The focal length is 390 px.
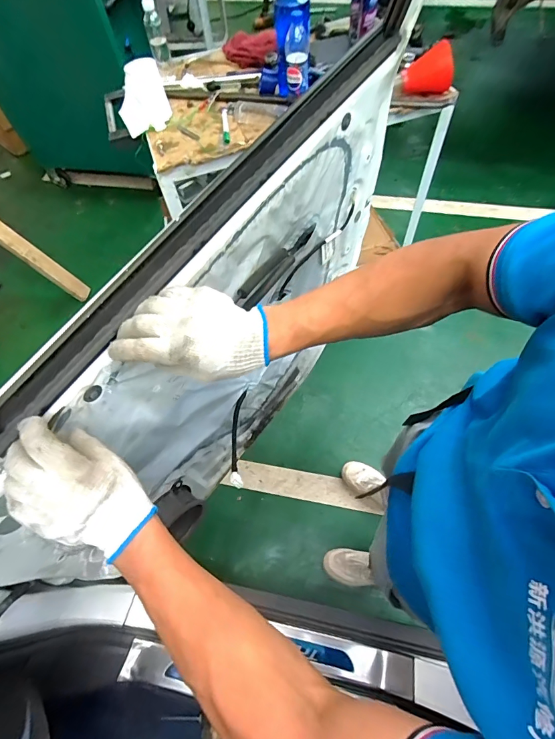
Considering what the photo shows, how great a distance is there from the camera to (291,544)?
1.354 m

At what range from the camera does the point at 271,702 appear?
0.903ft

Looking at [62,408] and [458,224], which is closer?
[62,408]

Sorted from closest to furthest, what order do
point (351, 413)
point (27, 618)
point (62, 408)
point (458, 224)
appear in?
point (62, 408), point (27, 618), point (351, 413), point (458, 224)

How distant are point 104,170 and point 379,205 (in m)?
1.526

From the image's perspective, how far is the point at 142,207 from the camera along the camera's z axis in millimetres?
2104

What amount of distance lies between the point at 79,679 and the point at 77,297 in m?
1.542

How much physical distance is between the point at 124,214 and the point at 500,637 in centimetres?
240.2

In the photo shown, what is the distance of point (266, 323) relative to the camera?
404mm

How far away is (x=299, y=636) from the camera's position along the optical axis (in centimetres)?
87.4

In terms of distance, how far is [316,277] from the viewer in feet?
2.724

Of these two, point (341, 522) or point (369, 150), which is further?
point (341, 522)

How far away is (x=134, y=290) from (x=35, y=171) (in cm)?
250.0

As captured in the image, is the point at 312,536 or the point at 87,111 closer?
the point at 312,536

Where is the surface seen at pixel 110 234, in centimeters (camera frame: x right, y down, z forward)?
(-96.0, -77.5, 223.4)

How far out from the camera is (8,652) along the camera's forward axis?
59.8 centimetres

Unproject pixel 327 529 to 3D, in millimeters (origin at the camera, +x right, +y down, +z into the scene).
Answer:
(175, 562, 1363)

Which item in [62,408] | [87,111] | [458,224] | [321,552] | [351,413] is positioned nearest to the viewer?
[62,408]

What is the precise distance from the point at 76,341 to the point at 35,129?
215.1 centimetres

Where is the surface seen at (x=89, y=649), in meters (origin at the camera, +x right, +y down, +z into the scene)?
(-0.391, 0.581, 0.807)

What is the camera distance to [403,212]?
208.0cm

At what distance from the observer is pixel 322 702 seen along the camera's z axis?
290 mm

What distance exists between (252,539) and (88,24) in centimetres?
198.7
